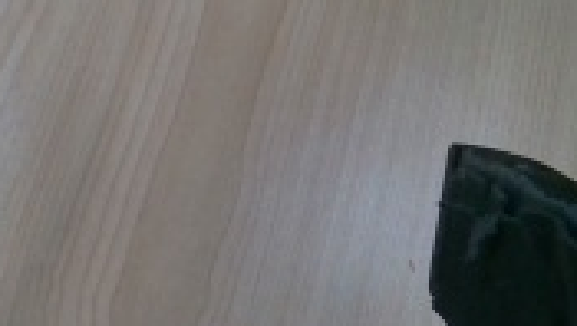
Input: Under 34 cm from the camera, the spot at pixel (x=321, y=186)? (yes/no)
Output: Yes.
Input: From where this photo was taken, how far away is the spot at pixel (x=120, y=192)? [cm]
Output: 17.2
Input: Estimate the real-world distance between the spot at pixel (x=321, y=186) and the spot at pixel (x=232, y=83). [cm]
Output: 3.6
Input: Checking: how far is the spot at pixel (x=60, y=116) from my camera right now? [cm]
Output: 17.1
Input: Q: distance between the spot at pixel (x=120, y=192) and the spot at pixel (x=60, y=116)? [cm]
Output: 2.4
